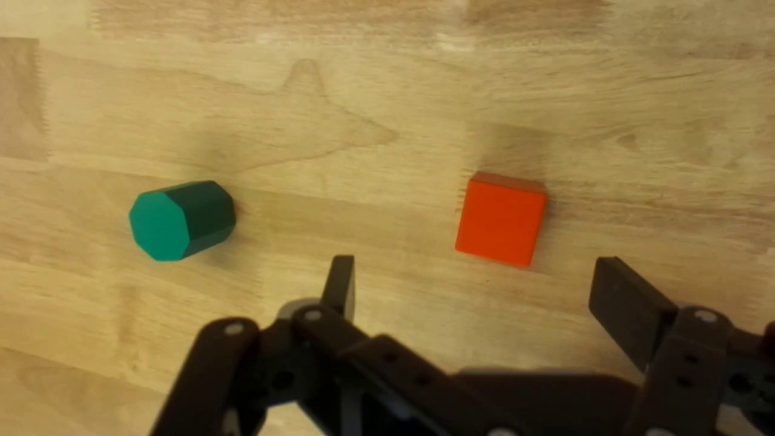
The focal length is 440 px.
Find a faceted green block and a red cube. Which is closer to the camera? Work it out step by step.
Faceted green block: pixel (176, 221), depth ≈ 22.5 cm
Red cube: pixel (501, 223), depth ≈ 18.7 cm
Compare the depths: 18.7 < 22.5
Closer: red cube
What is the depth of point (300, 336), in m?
0.110
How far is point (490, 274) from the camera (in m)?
0.223
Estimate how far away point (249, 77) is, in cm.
23.7
